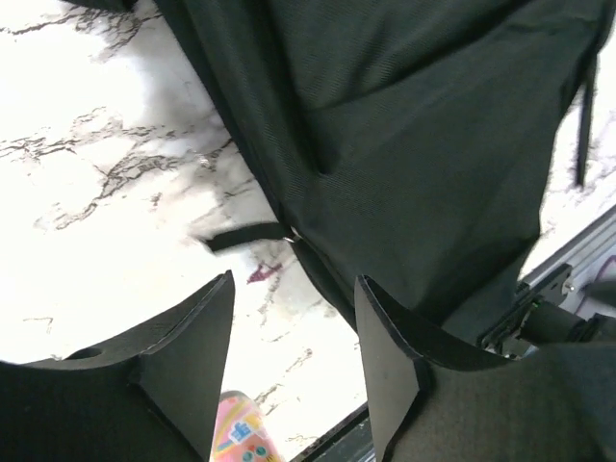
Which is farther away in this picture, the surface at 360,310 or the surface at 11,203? surface at 11,203
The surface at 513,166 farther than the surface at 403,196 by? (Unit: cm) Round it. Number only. 5
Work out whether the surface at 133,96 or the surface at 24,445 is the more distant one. surface at 133,96
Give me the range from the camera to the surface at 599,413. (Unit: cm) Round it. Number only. 3
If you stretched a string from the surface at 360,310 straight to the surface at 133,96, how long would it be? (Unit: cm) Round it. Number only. 15
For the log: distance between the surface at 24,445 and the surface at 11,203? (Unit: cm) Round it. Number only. 17
